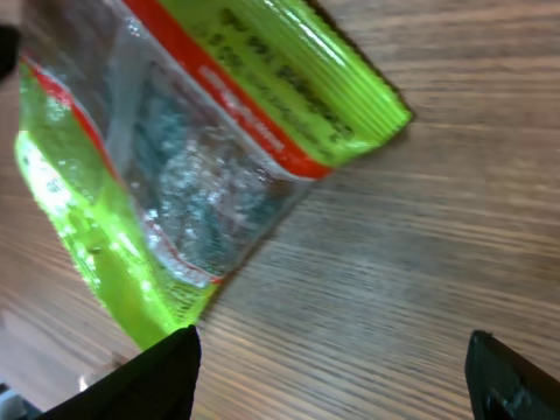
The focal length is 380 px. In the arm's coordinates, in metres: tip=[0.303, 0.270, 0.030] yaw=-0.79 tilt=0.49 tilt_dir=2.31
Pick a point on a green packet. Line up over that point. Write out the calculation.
Green packet: at (202, 103)
Going straight down, the gripper lands at: (389, 268)
Gap right in the image ≈ -0.050 m
Gap up in the image ≈ 0.054 m
Image right, in the arm's axes = (cos(yaw), sin(yaw)) = (cos(-0.79), sin(-0.79)) = (0.704, -0.710)
Image up, in the arm's axes = (-sin(yaw), cos(yaw)) = (0.710, 0.704)
Move = gap right × image right + gap up × image up = -0.050 × (0.704, -0.710) + 0.054 × (0.710, 0.704) = (0.003, 0.074) m
New position = tip + move = (0.303, 0.270) + (0.003, 0.074) = (0.306, 0.344) m
Length of the move = √(0.003² + 0.074²) = 0.074 m
Lined up to begin with (within 0.02 m)? 0.074 ≥ 0.02, so no
